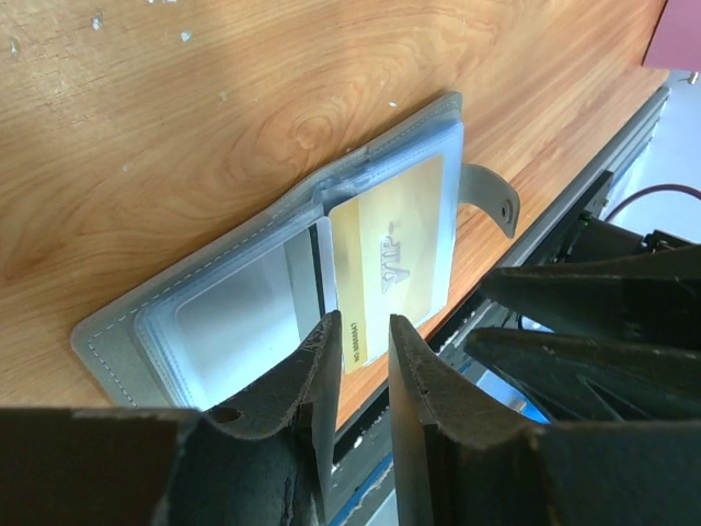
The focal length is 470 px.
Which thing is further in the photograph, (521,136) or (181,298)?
(521,136)

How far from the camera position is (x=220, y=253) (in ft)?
0.419

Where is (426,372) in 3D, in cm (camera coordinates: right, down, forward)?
(1.5, 2.2, 9.5)

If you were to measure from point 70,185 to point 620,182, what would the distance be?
0.654 metres

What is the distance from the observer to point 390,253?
0.180m

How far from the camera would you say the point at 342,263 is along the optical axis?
0.532 ft

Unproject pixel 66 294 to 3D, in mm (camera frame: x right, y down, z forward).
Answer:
(-63, 7, 107)

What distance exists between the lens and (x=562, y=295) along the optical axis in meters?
0.165

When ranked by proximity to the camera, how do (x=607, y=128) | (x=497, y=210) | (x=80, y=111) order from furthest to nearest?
1. (x=607, y=128)
2. (x=497, y=210)
3. (x=80, y=111)

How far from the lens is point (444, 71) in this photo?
18.2cm

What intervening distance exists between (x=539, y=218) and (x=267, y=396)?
0.365 metres

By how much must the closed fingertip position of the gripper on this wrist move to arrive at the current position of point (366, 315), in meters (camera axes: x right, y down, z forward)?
(0.002, 0.002, 0.039)

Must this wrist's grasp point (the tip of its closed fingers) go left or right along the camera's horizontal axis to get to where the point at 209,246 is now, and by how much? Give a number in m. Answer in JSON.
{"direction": "left", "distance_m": 0.042}

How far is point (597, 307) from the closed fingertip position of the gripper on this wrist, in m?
0.084

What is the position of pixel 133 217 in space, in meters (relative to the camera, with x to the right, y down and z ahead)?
(-0.050, -0.010, 0.111)

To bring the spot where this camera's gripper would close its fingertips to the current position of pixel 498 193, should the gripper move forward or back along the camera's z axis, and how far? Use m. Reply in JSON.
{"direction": "forward", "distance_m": 0.049}

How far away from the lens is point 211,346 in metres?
0.134

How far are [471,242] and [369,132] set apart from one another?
0.458ft

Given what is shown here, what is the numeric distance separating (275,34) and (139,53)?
3.5cm

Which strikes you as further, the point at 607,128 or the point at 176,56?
the point at 607,128

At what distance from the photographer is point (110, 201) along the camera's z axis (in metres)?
0.105

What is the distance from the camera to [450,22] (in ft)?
0.564

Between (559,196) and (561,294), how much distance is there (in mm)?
286

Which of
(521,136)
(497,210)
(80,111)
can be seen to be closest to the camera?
(80,111)

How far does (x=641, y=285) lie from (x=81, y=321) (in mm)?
163

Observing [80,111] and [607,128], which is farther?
[607,128]

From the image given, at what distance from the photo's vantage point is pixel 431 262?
0.207m
